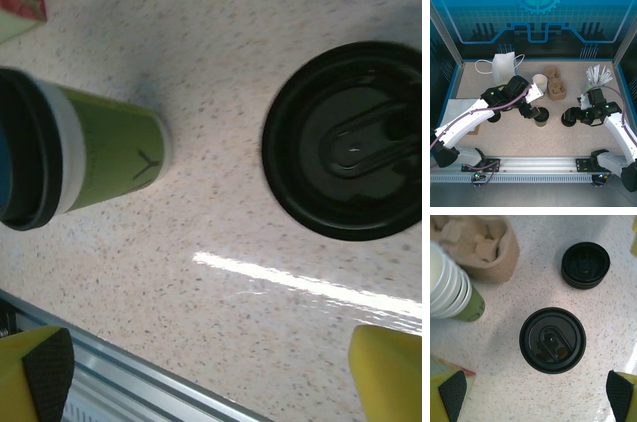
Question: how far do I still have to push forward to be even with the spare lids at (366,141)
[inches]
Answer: 3.9 in.

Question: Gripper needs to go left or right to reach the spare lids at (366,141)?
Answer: Right.

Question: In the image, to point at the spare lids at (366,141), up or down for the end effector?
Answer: Up.

